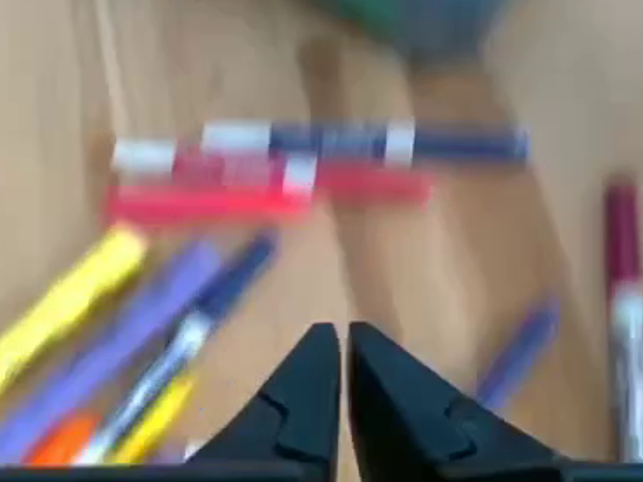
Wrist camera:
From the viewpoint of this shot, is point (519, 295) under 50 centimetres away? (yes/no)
yes
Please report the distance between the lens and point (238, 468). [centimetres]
roughly 3.5 centimetres
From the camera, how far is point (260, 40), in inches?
roughly 10.0 inches
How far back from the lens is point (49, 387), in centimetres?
roughly 21.1 centimetres
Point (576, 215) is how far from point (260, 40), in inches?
roughly 6.0 inches
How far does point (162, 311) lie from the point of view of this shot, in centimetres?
roughly 21.6 centimetres
